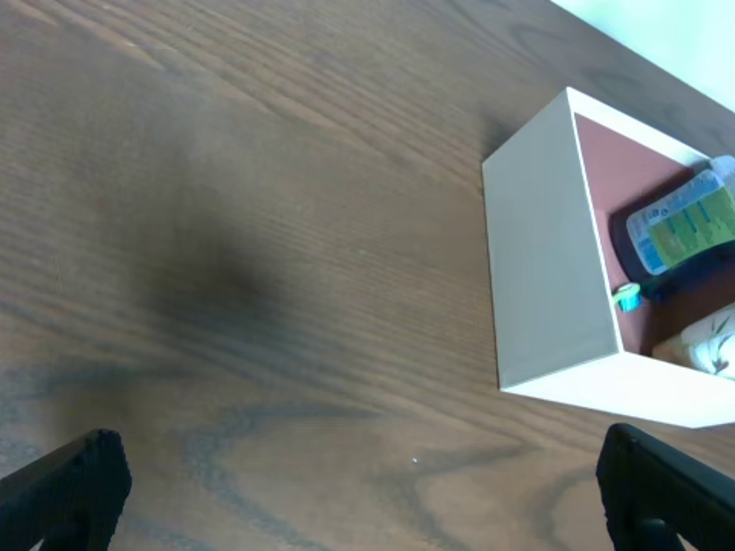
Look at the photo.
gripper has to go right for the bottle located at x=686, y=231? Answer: yes
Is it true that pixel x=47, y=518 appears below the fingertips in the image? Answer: yes
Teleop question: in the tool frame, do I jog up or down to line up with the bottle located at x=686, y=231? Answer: down
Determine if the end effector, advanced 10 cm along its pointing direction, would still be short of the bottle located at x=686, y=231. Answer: yes
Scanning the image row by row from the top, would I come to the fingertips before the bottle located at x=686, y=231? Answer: no
